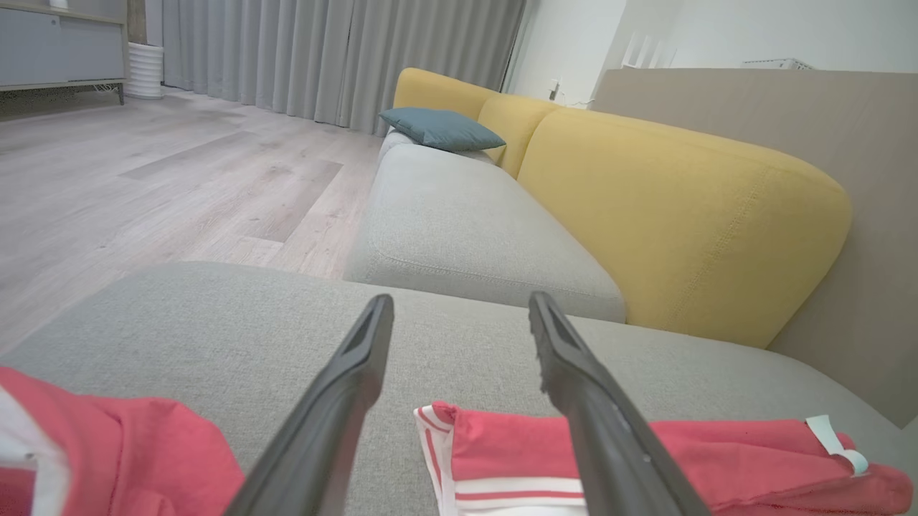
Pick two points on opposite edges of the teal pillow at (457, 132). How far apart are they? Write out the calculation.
Actual size ≈ 65.0 cm
Edge pixels: (379, 115), (505, 143)
Size in pixels = √((505 - 379)² + (143 - 115)²) = 129 px
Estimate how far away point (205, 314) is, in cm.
32.4
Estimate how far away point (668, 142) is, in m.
0.793
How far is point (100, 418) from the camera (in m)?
0.141
